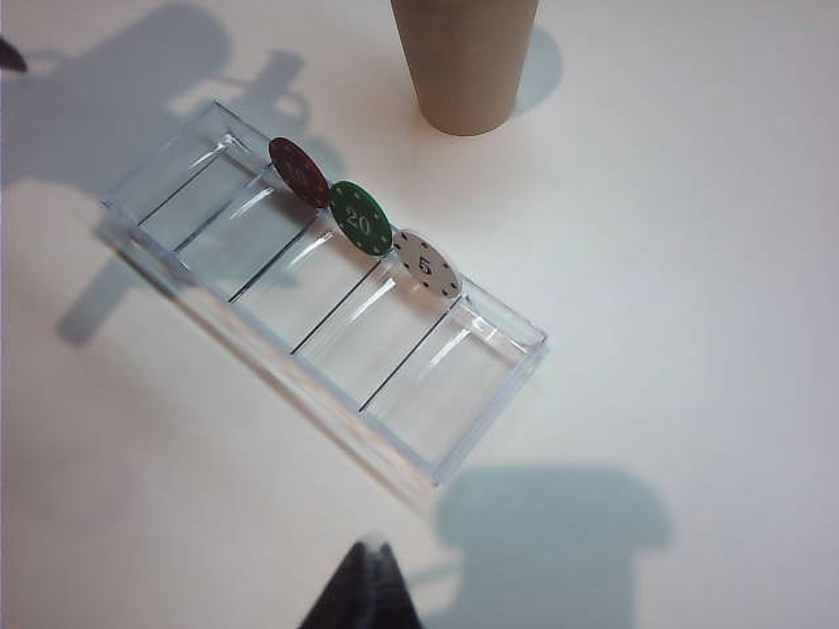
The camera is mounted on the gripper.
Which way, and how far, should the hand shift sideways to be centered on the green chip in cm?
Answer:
2.6 cm left
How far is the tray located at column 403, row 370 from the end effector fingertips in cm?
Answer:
17.0 cm
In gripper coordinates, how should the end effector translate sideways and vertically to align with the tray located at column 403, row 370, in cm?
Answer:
0.5 cm left, 7.9 cm down
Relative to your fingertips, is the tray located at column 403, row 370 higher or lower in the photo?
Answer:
higher
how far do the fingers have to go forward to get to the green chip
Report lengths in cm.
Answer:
19.1 cm
